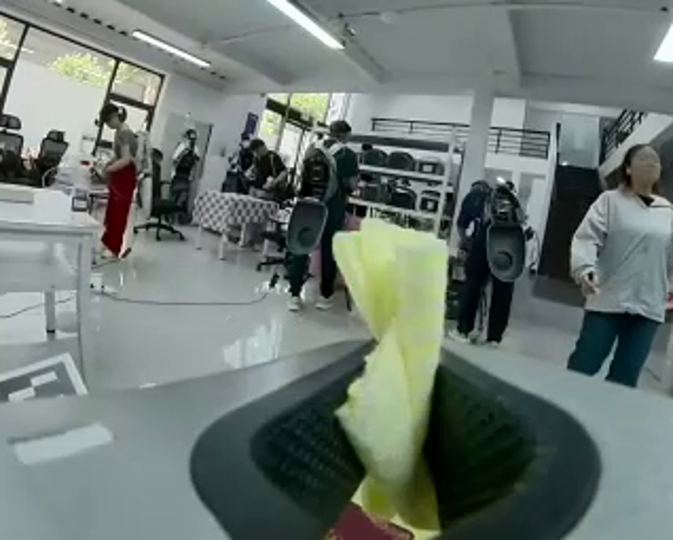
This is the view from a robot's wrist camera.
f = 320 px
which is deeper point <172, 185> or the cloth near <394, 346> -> Point <172, 185>
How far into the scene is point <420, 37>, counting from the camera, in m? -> Approx. 2.51 metres
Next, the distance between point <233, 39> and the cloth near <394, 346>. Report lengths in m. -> Approx. 4.38 metres
